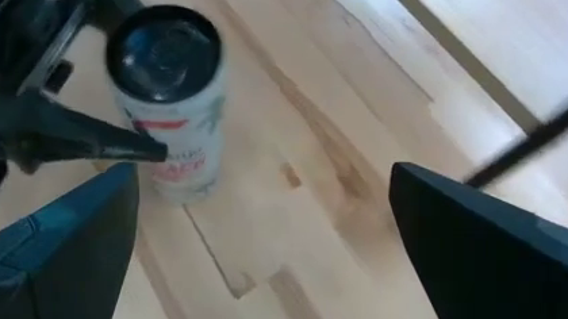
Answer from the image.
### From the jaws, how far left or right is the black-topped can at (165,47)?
Lining my fingers up with the black-topped can takes a sideways move of 4.4 cm left.

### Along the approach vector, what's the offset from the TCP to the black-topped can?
The black-topped can lies ahead of the gripper tips, along the gripper axis, by 11.6 cm.

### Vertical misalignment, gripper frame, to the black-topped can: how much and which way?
The end-effector-frame vertical offset from the gripper line to the black-topped can comes out to 1.1 cm up.

